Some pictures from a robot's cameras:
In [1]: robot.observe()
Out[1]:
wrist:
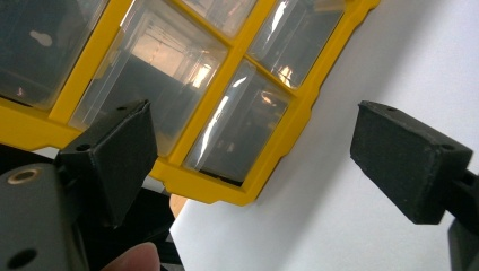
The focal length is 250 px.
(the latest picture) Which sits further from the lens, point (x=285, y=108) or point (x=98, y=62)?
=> Point (x=285, y=108) is further away.
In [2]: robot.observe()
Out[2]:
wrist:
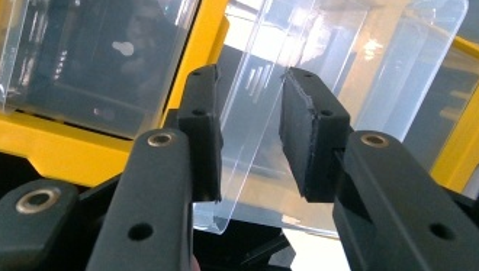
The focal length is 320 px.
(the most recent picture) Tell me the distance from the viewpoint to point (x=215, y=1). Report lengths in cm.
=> Point (x=215, y=1) sits about 15.1 centimetres away.
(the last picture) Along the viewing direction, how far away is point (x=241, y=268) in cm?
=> 131.7 centimetres or so.
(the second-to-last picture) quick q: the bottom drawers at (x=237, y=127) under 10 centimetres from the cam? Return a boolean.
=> false
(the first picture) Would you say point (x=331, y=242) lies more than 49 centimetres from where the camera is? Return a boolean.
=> false
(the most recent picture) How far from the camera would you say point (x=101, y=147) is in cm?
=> It's about 15.5 centimetres away.
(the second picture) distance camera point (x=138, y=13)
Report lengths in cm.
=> Somewhere near 15.5 centimetres.
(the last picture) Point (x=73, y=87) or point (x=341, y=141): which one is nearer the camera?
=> The nearer one is point (x=341, y=141).
